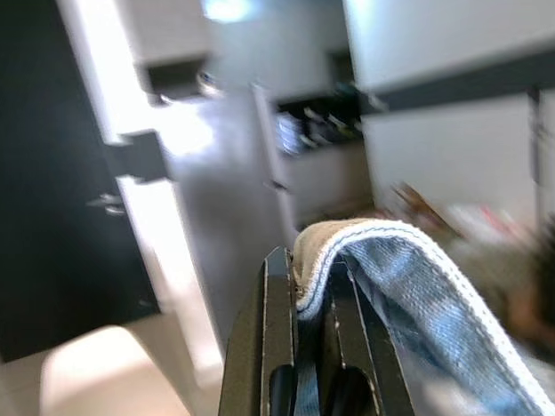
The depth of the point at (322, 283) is 78 millimetres.
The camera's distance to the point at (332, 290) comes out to 77 millimetres.
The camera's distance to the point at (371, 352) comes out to 68 millimetres.
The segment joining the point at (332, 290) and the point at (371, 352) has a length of 15 millimetres.
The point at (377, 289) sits 88 millimetres from the camera.
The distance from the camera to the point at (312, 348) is 80 millimetres.
